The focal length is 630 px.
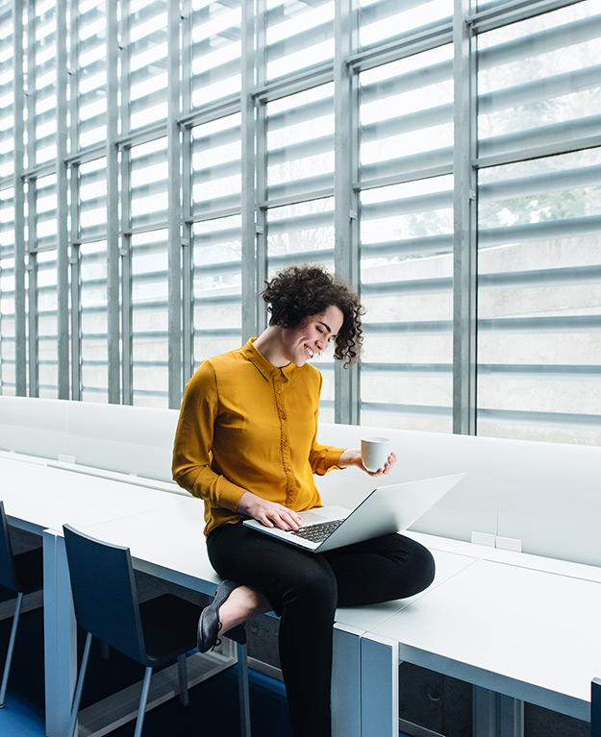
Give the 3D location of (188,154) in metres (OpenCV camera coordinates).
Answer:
(-0.85, -1.63, 4.78)

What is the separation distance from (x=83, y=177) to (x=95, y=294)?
44.4 inches

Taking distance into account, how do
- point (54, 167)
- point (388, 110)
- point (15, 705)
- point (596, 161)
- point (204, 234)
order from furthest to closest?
point (54, 167), point (204, 234), point (388, 110), point (596, 161), point (15, 705)

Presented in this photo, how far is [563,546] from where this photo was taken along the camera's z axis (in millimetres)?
2154

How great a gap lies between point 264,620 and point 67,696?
862 mm

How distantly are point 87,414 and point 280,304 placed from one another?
2.59 metres

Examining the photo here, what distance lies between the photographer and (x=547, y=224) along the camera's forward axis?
10.1ft

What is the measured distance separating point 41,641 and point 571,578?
2427 mm

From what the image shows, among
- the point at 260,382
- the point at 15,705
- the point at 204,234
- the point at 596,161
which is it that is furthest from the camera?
the point at 204,234

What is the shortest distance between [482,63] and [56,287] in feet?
14.5

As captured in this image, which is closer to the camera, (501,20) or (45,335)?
(501,20)

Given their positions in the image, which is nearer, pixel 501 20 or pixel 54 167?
pixel 501 20

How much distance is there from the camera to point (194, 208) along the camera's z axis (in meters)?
4.79

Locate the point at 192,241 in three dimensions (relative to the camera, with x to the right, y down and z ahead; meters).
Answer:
(-0.82, -0.97, 4.80)

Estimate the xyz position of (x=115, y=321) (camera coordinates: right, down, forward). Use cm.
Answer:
(-155, -40, 526)

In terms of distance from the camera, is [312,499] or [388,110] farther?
[388,110]

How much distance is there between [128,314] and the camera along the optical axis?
17.5 ft

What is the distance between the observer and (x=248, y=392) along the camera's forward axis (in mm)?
1944

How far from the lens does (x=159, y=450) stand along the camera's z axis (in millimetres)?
3562

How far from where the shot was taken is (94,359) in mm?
5625

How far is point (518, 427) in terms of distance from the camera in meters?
3.19

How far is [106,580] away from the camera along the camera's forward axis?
69.4 inches

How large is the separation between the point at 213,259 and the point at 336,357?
2.69 m
